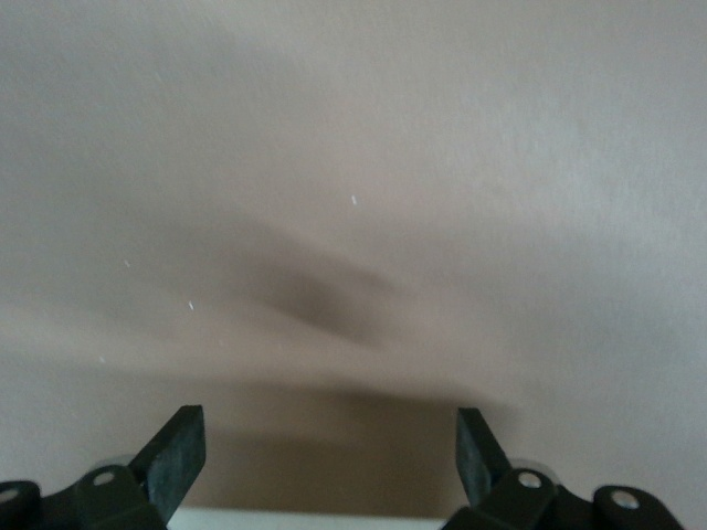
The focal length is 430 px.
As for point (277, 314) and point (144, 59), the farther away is point (277, 314).
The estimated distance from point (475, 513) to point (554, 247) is 5.7 in.
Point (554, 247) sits 7.8 in from the camera.
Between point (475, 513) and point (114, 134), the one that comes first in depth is point (475, 513).
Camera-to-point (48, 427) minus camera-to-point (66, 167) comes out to 1.8 in.
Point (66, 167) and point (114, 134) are 1.1 in apart.
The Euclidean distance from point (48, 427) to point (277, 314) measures 5.8 in.
